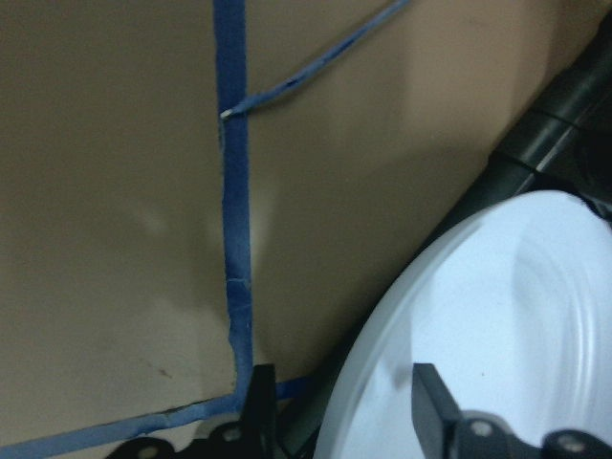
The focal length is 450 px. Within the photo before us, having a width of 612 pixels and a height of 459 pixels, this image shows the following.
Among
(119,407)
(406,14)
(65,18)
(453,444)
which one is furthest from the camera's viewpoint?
(119,407)

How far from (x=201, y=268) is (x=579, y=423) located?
0.213 m

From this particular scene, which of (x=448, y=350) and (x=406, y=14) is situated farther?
(x=448, y=350)

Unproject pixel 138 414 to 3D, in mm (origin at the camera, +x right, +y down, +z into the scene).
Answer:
(-76, 80, 193)

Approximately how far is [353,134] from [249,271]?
70 millimetres

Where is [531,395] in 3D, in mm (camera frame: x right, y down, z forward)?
(115, 89, 236)

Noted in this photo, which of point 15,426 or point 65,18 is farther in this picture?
point 15,426

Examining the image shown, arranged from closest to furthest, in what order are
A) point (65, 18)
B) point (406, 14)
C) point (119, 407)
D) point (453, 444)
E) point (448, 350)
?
point (453, 444), point (65, 18), point (406, 14), point (119, 407), point (448, 350)

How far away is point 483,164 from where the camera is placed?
0.210 m

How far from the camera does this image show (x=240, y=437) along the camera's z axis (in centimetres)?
10.9

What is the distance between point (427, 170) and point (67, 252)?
0.147 metres

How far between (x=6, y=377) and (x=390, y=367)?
14.8 cm

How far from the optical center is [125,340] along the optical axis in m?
0.176

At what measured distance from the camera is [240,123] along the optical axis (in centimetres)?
16.0

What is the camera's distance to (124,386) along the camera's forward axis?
184mm

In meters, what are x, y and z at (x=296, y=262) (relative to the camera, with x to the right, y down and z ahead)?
(-0.007, 0.015, 0.192)

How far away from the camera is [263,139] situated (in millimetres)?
165

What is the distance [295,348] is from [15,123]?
0.466 feet

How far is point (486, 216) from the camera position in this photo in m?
0.183

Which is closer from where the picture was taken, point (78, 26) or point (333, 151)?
point (78, 26)

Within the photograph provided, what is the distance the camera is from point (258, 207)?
0.175 meters

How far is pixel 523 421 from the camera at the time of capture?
0.235 metres

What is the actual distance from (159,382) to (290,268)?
7.4cm
